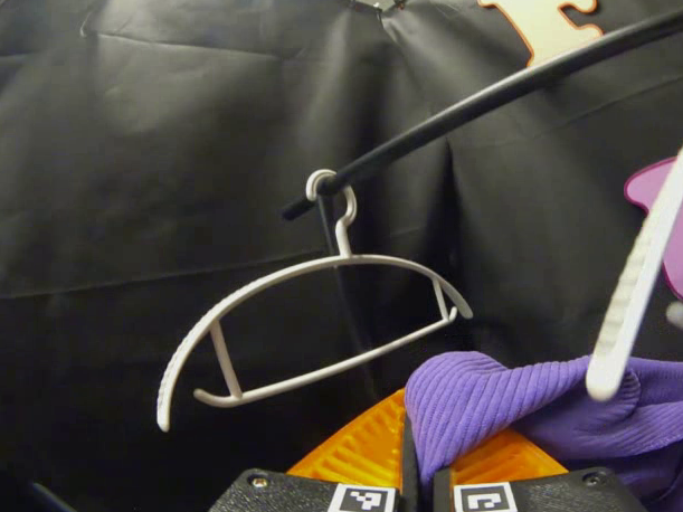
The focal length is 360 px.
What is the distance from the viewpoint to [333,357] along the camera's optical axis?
40.9cm

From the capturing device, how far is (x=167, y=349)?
0.317m

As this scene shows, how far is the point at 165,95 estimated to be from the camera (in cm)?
38.2

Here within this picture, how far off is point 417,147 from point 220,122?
29.9cm

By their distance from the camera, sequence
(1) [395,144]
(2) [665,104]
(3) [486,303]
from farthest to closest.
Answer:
(3) [486,303] > (2) [665,104] > (1) [395,144]

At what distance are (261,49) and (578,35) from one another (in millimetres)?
548

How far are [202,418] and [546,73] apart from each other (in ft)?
1.476

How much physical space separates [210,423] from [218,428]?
0.010 meters

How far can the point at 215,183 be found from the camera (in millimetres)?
395

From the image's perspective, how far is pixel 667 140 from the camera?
33.0cm

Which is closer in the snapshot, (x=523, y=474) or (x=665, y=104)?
(x=523, y=474)

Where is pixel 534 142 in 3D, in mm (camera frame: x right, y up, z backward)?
(324, 219, -515)

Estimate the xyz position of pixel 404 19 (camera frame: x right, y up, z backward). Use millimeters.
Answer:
(123, 691, -728)

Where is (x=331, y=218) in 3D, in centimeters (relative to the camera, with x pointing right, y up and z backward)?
(-1.0, 3.9, -32.8)

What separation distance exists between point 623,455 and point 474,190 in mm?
615

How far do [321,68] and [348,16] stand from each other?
0.273 meters

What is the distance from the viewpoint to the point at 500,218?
589 millimetres

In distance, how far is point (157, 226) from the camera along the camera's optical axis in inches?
13.55

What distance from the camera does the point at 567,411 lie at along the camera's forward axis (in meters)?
0.095

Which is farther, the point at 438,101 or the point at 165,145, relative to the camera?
the point at 438,101

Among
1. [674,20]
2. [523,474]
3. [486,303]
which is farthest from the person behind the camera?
[486,303]

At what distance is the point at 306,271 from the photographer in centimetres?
26.6

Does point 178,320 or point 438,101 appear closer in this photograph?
point 178,320
